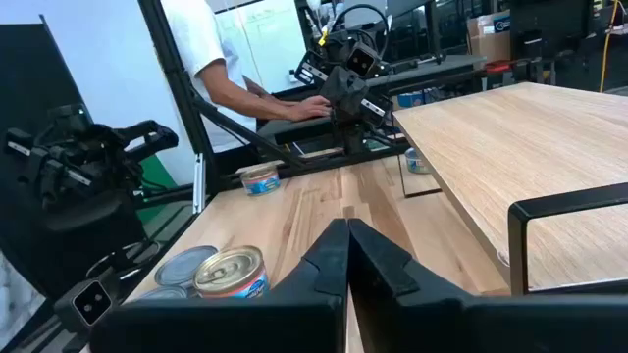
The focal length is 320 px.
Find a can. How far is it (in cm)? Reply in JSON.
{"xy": [230, 277], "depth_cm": 36.2}
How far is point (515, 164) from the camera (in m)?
0.242
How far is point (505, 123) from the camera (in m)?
0.336
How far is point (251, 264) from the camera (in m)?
0.377
